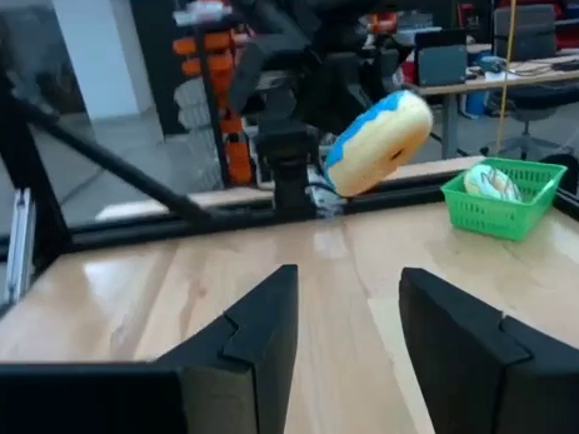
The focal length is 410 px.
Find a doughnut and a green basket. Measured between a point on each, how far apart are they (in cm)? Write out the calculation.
Doughnut: pixel (379, 141), depth: about 24.6 cm
Green basket: pixel (502, 219), depth: about 48.5 cm
Gap in the image plane: about 19.7 cm
Depth gap = 48.5 - 24.6 = 23.9 cm
Straight-line distance = sqrt(gap in the image plane^2 + depth gap^2) = sqrt(19.7^2 + 23.9^2) = 31.0 cm
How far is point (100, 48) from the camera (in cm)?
452.0
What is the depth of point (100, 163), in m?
0.555
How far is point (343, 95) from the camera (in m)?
0.283
